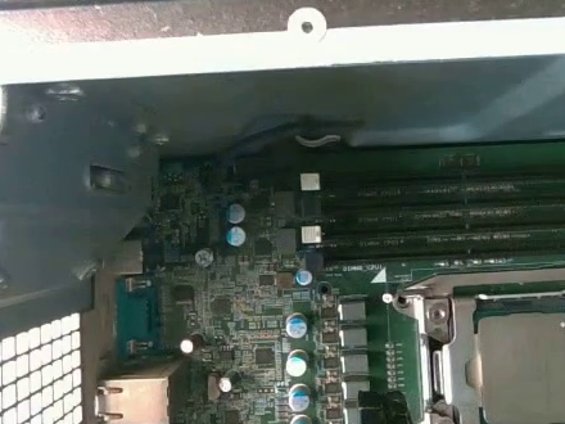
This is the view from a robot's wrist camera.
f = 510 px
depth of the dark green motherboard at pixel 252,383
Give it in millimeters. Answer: The dark green motherboard at pixel 252,383 sits about 215 mm away.
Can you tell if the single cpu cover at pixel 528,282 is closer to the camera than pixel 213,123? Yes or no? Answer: No.
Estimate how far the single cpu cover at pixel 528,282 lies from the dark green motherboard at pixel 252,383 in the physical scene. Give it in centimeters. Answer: Straight line: 12.1 cm.
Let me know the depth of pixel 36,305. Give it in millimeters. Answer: It's about 153 mm away.
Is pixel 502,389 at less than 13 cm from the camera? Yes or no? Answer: No.
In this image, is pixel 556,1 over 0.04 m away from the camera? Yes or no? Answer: Yes.
